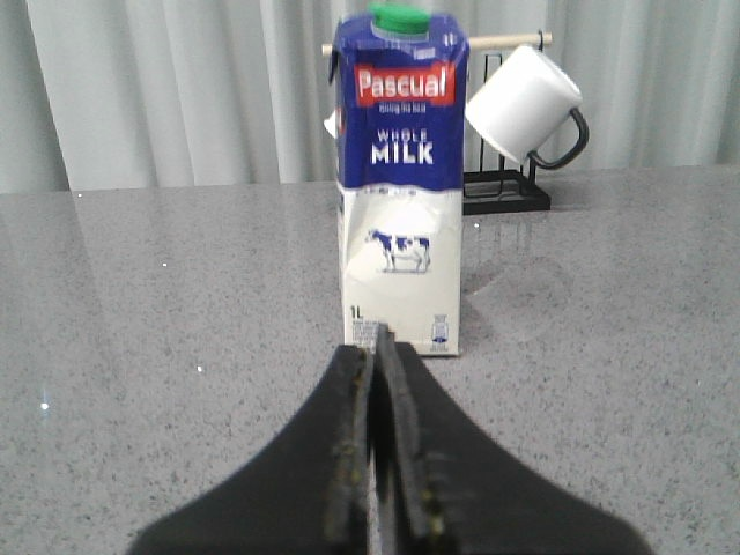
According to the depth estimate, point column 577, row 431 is 29.7 cm from the camera.
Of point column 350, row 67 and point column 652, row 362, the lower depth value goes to point column 350, row 67.
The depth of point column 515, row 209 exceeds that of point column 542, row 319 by 21.9 cm.
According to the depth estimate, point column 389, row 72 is 30.5 cm from the camera.
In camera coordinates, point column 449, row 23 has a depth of 31.8 cm.
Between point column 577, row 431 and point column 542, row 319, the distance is 11.9 cm.
